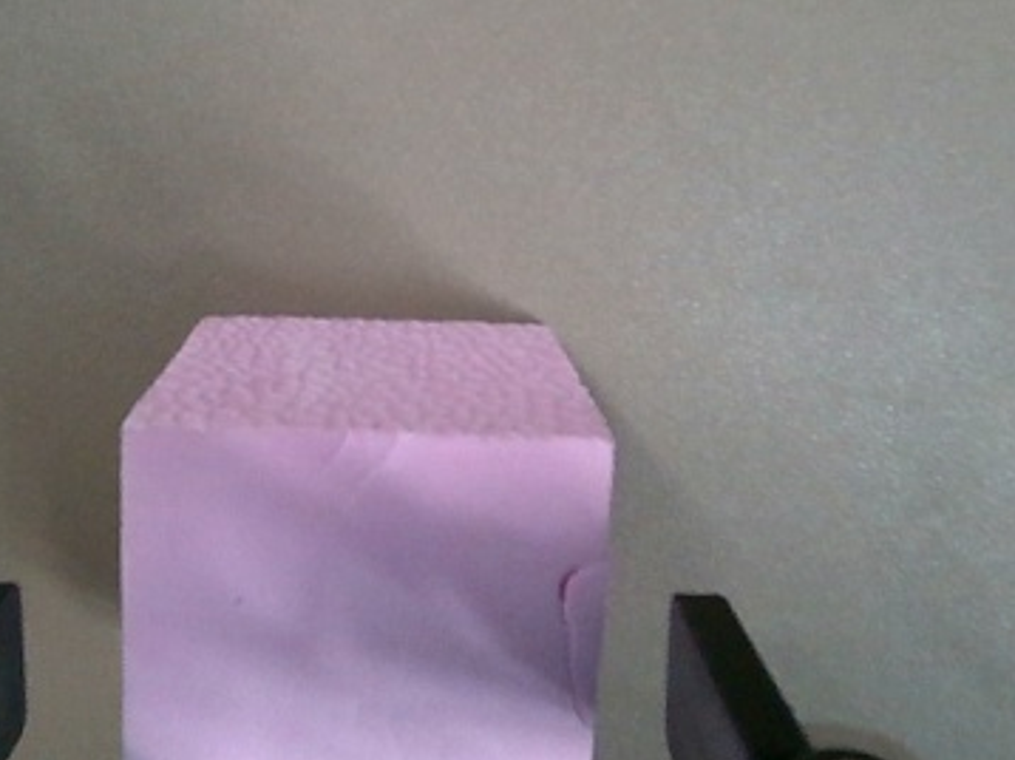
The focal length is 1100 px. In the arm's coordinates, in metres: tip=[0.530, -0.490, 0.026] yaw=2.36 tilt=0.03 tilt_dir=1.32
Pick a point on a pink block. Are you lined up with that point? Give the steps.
Pink block: pixel (361, 616)
Spot straight below the gripper: (348, 648)
Gap right in the picture ≈ 0.004 m
Gap up in the picture ≈ 0.018 m
Picture right, in the arm's axes = (cos(yaw), sin(yaw)) = (cos(2.36), sin(2.36)) = (-0.710, 0.704)
Picture up, in the arm's axes = (-sin(yaw), cos(yaw)) = (-0.704, -0.710)
Move = gap right * picture right + gap up * picture up = 0.004 * (-0.710, 0.704) + 0.018 * (-0.704, -0.710) = (-0.016, -0.010) m
Goal = tip + move = (0.530, -0.490) + (-0.016, -0.010) = (0.514, -0.500) m
Length of the move = sqrt((-0.016)^2 + (-0.010)^2) = 0.019 m
Lined up (within 0.02 m)? 0.019 < 0.02, so yes
